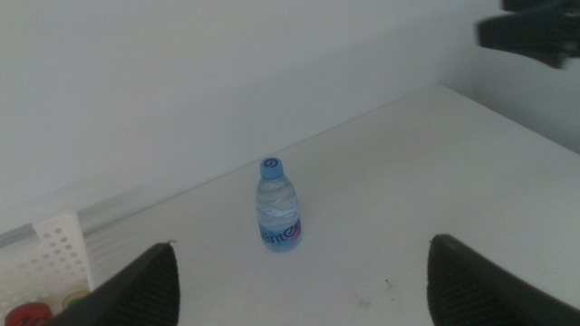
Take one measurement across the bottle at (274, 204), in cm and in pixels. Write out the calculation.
True span ≈ 6.0 cm
Edge pixels: (256, 206), (297, 202)
Span in pixels = sqrt((297 - 256)^2 + (206 - 202)^2) = 41 px
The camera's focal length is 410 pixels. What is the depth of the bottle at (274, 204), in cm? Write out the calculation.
Depth = focal length * true span / span in pixels = 410 * 6.0 / 41 = 60.0 cm
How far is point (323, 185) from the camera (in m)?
0.739
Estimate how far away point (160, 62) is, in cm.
62.3
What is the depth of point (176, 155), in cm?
73.0
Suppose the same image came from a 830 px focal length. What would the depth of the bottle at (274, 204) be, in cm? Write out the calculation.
Depth = focal length * true span / span in pixels = 830 * 6.0 / 41 = 121.5 cm
